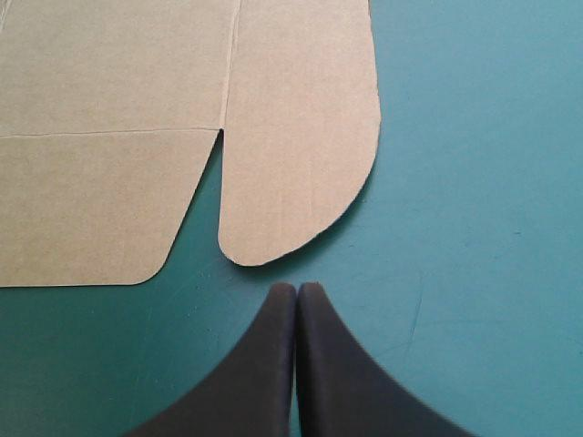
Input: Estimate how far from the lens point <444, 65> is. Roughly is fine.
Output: 28 cm.
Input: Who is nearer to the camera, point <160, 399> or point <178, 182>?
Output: Point <160, 399>.
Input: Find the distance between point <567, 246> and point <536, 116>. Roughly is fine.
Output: 8 cm.
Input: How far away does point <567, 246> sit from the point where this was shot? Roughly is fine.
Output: 23 cm.
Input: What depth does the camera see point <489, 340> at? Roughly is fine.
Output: 21 cm.
